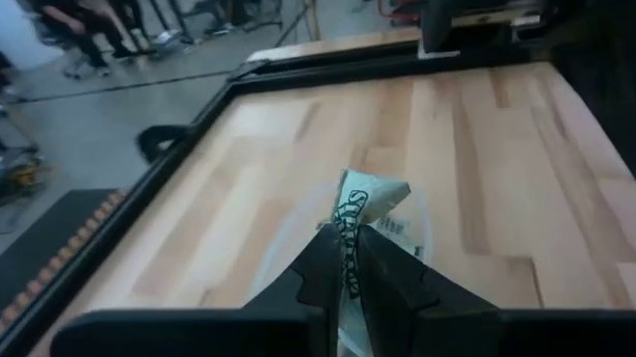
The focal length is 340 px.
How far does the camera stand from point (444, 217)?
0.261 metres

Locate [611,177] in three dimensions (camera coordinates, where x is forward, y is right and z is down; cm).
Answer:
(25.0, 22.0, 0.0)

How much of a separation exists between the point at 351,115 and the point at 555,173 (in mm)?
216

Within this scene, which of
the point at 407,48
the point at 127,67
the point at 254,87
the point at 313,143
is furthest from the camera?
the point at 127,67

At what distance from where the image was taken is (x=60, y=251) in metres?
1.655

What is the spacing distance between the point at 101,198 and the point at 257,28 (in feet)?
8.578

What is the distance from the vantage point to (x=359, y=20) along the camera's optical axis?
9.842ft

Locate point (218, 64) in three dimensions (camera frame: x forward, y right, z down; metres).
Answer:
(3.219, -0.951, -1.090)

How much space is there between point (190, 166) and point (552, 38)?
1.206ft

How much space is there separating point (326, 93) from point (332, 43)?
16.0 centimetres

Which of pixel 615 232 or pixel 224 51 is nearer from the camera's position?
pixel 615 232

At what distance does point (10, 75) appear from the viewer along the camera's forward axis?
4.235 meters

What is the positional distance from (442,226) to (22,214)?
2.627 meters

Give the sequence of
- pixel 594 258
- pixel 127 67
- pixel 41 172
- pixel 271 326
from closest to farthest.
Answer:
pixel 271 326 → pixel 594 258 → pixel 41 172 → pixel 127 67

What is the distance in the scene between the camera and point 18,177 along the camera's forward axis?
2368mm

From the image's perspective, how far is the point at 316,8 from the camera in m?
3.588

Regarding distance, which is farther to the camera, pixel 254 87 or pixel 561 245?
pixel 254 87

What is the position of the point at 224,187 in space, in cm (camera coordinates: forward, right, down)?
(36.0, -10.0, 0.9)

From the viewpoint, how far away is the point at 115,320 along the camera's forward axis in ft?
0.113

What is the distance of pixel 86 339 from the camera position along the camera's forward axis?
0.035 meters

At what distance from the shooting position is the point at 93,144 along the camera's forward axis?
8.412ft

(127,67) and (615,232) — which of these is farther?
(127,67)

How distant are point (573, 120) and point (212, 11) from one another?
168.74 inches
